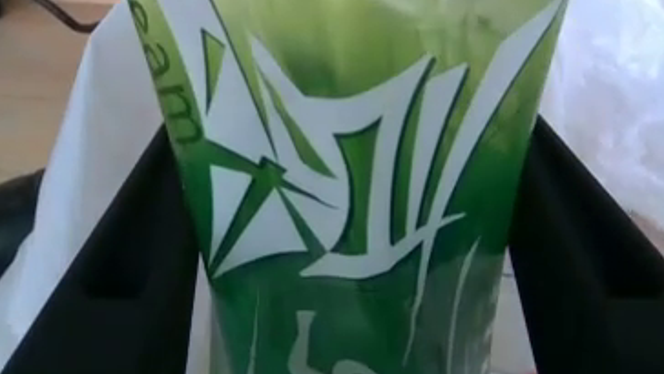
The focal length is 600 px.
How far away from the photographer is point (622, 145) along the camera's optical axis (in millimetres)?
230

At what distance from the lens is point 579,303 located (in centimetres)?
8.5

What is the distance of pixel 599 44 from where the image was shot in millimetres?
217

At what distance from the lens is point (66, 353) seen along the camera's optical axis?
2.79 inches

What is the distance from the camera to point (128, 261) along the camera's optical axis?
0.09 m

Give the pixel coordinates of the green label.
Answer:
[356, 207]

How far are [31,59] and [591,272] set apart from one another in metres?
0.40

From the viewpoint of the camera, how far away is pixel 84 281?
8.1 centimetres

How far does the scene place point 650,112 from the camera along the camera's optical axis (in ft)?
0.74

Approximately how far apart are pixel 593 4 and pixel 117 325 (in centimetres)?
20.0

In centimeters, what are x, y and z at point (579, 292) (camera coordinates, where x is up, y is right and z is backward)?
(-1.5, 3.4, -8.6)

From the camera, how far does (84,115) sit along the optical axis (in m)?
0.13

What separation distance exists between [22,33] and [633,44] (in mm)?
403

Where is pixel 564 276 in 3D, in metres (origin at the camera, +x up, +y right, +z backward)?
(-0.013, 0.034, -0.090)
